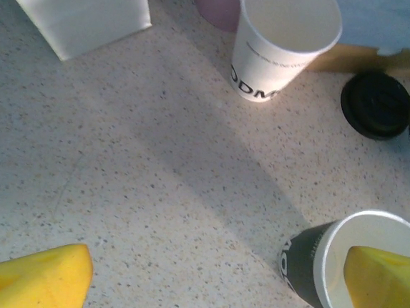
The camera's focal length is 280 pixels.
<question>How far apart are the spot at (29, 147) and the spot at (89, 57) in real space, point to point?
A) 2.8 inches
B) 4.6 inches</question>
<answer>B</answer>
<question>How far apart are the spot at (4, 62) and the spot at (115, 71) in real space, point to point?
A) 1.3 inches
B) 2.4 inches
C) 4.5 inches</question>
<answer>C</answer>
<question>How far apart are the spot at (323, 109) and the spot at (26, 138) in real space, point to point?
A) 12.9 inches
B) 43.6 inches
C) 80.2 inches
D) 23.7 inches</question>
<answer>A</answer>
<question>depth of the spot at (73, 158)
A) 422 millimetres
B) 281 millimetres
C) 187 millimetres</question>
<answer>B</answer>
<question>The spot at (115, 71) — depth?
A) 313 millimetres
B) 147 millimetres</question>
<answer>A</answer>
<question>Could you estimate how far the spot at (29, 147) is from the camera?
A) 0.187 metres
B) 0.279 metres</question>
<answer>B</answer>
